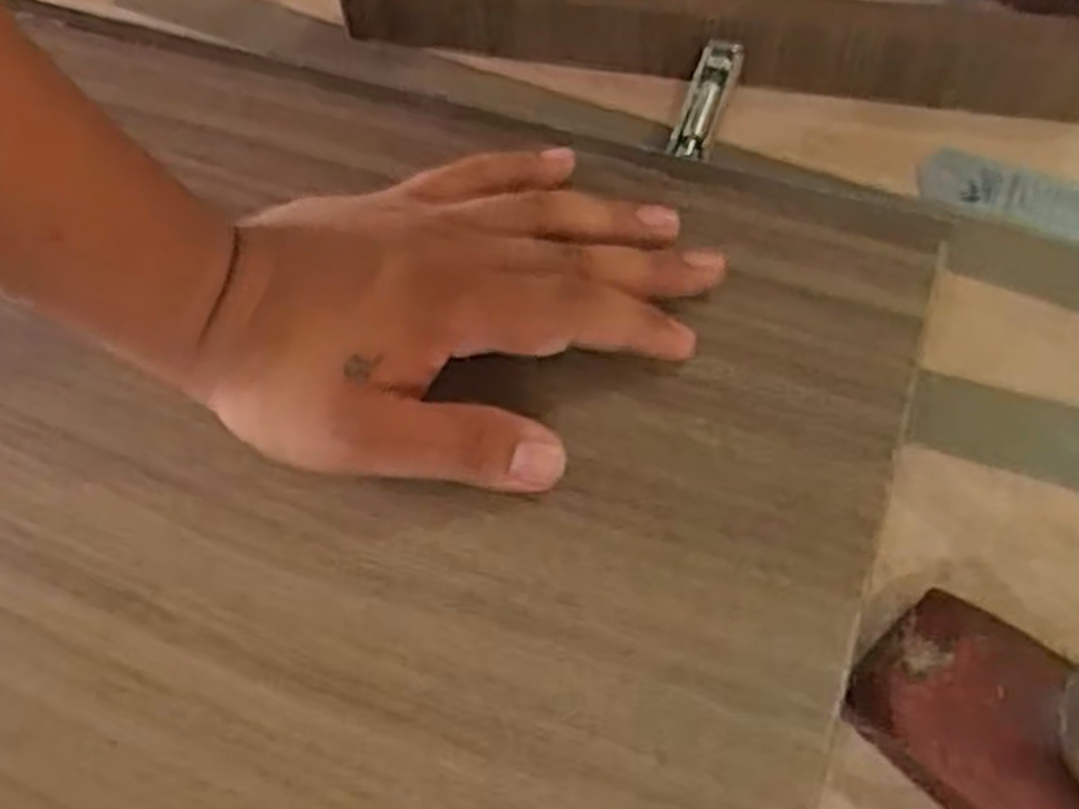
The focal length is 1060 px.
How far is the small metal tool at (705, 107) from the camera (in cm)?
41.7
